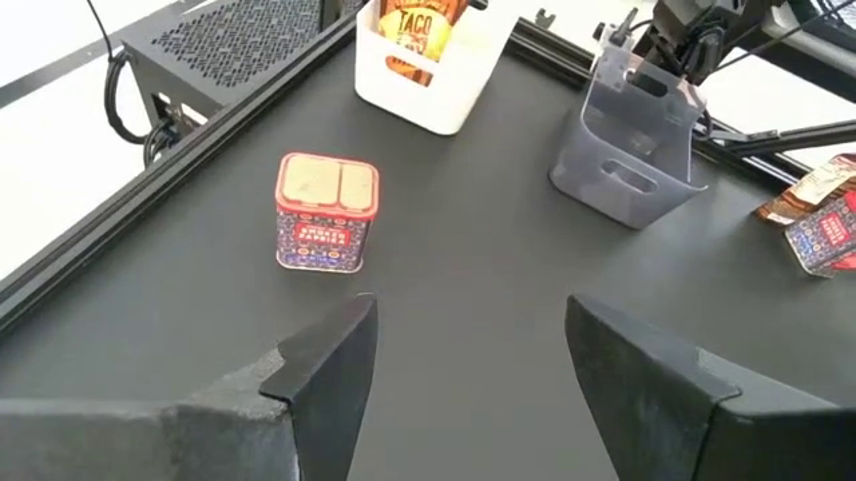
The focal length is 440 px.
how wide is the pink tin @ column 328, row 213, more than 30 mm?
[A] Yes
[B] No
A
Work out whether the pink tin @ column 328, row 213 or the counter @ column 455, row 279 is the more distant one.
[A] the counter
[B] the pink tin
A
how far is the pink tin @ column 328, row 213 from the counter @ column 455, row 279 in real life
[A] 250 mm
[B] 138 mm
B
